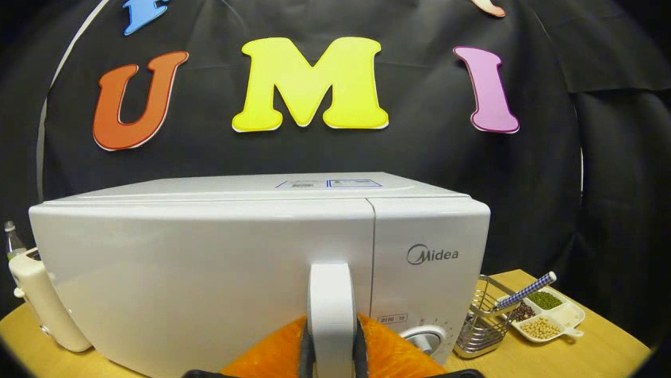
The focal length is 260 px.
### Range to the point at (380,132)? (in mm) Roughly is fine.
551 millimetres

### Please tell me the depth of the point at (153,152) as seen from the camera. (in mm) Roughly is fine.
476 millimetres

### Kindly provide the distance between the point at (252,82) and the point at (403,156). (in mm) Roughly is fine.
395 millimetres

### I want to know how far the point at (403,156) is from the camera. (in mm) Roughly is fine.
553 millimetres

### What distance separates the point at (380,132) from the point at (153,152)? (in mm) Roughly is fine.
531 millimetres

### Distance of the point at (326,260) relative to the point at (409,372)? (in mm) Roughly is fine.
74 millimetres

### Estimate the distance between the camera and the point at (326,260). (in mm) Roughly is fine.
123 millimetres

